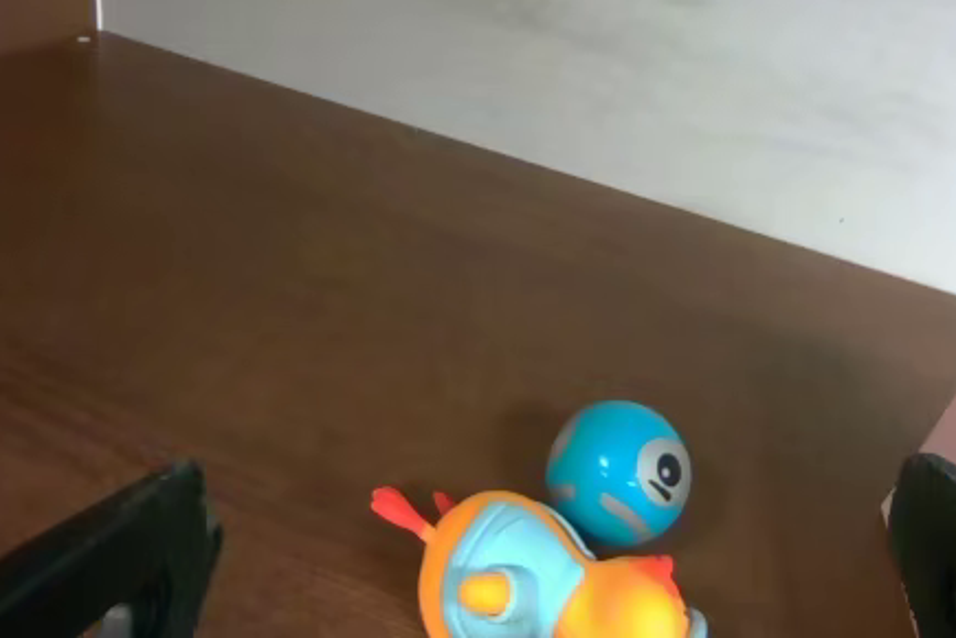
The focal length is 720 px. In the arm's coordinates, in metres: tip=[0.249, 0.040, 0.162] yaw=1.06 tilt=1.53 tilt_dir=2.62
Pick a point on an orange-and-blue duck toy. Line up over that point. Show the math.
Orange-and-blue duck toy: pixel (517, 584)
Spot straight below the gripper: below the image
Offset right in the image ≈ 0.016 m
Offset up in the image ≈ 0.076 m
Image right, in the arm's axes = (cos(yaw), sin(yaw)) = (cos(1.06), sin(1.06)) = (0.489, 0.872)
Image up, in the arm's axes = (-sin(yaw), cos(yaw)) = (-0.872, 0.489)
Move = offset right * image right + offset up * image up = 0.016 * (0.489, 0.872) + 0.076 * (-0.872, 0.489) = (-0.058, 0.051) m
Goal = tip + move = (0.249, 0.040) + (-0.058, 0.051) = (0.191, 0.091) m
Distance to move = sqrt((-0.058)^2 + 0.051^2) = 0.077 m
Lined up to begin with (within 0.02 m)? 0.077 >= 0.02, so no
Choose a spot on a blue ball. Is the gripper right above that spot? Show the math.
Blue ball: pixel (618, 460)
Spot straight below the gripper: below the image
Offset right in the image ≈ 0.052 m
Offset up in the image ≈ 0.131 m
Image right, in the arm's axes = (cos(yaw), sin(yaw)) = (cos(1.06), sin(1.06)) = (0.489, 0.872)
Image up, in the arm's axes = (-sin(yaw), cos(yaw)) = (-0.872, 0.489)
Move = offset right * image right + offset up * image up = 0.052 * (0.489, 0.872) + 0.131 * (-0.872, 0.489) = (-0.089, 0.109) m
Goal = tip + move = (0.249, 0.040) + (-0.089, 0.109) = (0.160, 0.149) m
Distance to move = sqrt((-0.089)^2 + 0.109^2) = 0.141 m
Lined up (within 0.02 m)? 0.141 >= 0.02, so no
